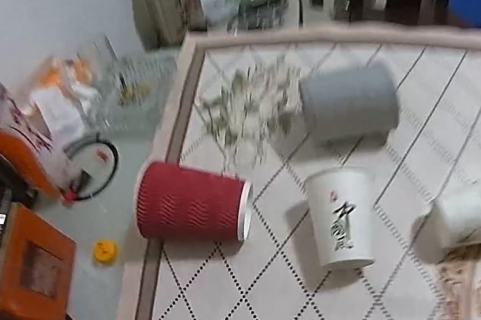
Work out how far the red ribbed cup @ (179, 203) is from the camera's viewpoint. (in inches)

14.6 in

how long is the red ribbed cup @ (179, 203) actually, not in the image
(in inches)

4.4 in

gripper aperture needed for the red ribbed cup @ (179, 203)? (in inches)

2.8 in

